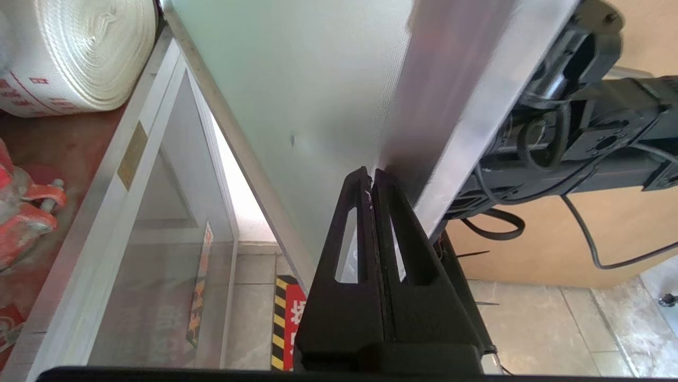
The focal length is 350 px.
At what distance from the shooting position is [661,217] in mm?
1180

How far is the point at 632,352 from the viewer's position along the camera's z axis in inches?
61.94

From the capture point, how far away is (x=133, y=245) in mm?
436

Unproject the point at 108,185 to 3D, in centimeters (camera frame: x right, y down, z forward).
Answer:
(-26.2, -1.0, 38.8)

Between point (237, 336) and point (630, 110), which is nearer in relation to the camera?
point (630, 110)

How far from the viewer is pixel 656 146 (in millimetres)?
352

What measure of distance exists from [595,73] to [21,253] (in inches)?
19.38

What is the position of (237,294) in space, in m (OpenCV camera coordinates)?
(-0.410, 0.396, 1.375)

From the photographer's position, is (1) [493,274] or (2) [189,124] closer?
(2) [189,124]

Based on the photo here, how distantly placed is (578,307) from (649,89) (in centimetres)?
173.7

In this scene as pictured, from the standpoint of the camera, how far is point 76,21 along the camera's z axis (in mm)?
366

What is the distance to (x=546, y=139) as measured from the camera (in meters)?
0.29

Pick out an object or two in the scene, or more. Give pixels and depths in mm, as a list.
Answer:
- white rolled hose (80, 52): 371 mm
- brass plate (132, 153): 438 mm

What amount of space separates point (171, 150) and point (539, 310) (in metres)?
1.70

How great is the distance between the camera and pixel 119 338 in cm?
39.9

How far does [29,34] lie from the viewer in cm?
32.0

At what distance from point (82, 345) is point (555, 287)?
1.93m
